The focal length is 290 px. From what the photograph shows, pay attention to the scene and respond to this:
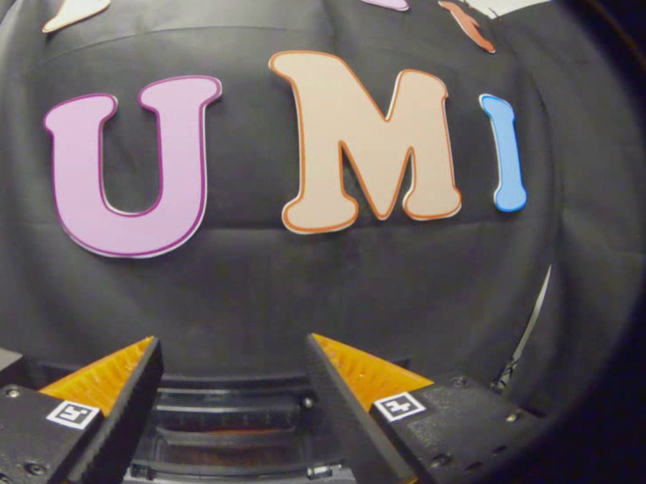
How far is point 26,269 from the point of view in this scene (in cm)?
28.3

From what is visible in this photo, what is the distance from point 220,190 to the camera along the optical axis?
0.360 meters

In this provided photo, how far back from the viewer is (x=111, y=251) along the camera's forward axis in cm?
32.6

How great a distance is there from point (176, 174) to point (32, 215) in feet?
0.876

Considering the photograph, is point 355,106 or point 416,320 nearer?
point 355,106

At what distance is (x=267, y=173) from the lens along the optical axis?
0.375m

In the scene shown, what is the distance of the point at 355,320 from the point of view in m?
0.445

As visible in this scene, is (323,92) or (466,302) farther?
(466,302)

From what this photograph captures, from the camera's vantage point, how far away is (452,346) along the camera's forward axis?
53.2 centimetres

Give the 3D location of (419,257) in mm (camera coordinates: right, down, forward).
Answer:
(163, 30, 468)

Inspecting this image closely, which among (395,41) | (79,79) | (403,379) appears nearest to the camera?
(403,379)

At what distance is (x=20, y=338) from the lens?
27.8cm

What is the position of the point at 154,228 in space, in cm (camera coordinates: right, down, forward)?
(-22.4, -2.0, 34.0)

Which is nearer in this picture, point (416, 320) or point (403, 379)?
point (403, 379)

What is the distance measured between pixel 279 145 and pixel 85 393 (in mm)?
382

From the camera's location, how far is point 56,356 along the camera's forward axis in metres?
0.305

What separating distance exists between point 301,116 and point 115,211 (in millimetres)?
307

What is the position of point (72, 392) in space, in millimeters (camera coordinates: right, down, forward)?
(-79, 65, 59)

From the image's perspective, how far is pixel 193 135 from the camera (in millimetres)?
337

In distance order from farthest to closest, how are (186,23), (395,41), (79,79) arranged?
(395,41) > (186,23) > (79,79)

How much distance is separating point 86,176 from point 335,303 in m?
0.432

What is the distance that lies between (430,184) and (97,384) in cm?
49.7

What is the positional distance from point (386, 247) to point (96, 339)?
0.487 meters
